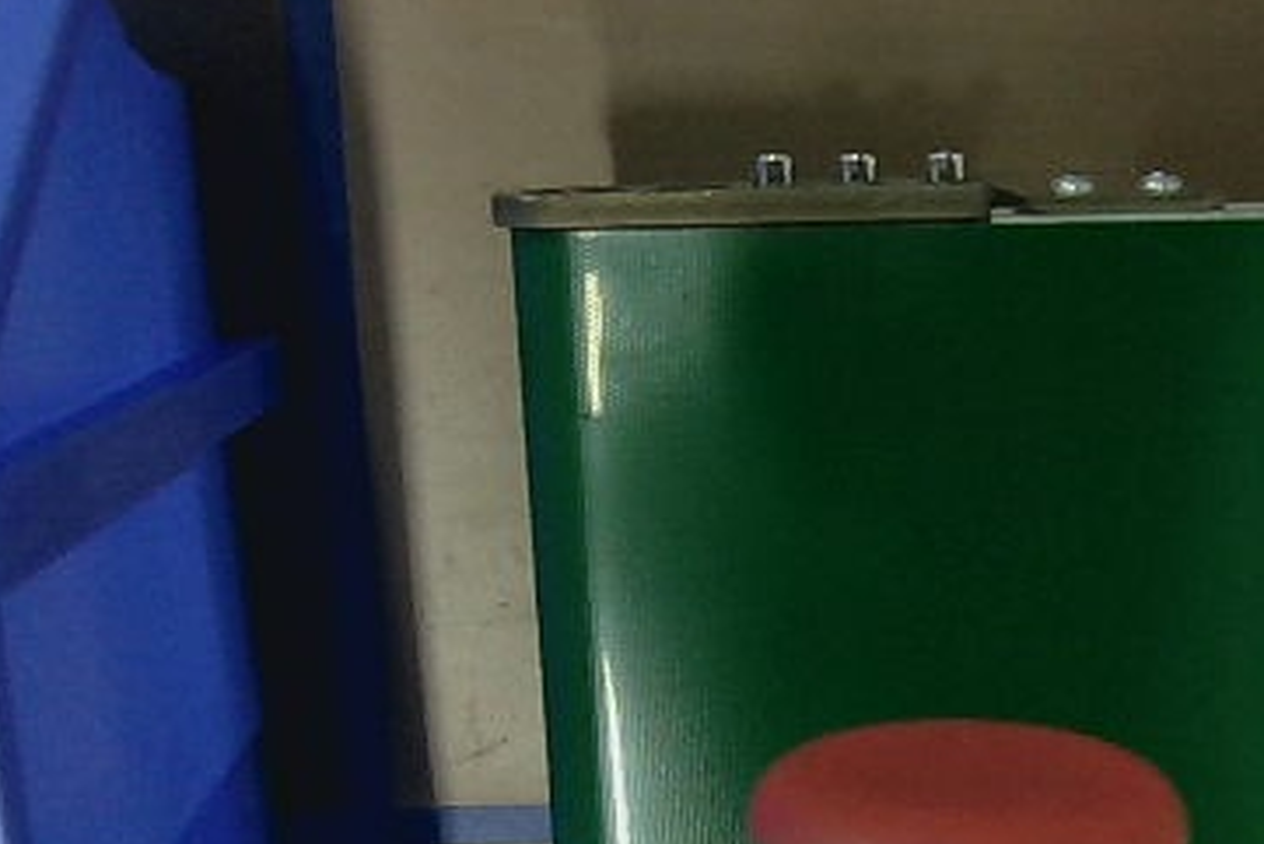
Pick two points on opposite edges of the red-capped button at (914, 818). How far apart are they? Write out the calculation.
True size: about 4.1 cm
Endpoints: (750, 822), (1185, 814)
Apparent size = sqrt((1185 - 750)^2 + (822 - 814)^2) = 435 px
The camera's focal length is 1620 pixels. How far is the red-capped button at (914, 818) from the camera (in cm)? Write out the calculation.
Distance from the camera = focal length * true size / apparent size = 1620 * 4.1 / 435 = 15.3 cm
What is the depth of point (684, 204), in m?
0.26
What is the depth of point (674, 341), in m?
0.27
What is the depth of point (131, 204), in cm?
28.6
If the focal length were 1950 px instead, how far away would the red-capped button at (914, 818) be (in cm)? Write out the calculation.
Distance from the camera = focal length * true size / apparent size = 1950 * 4.1 / 435 = 18.4 cm
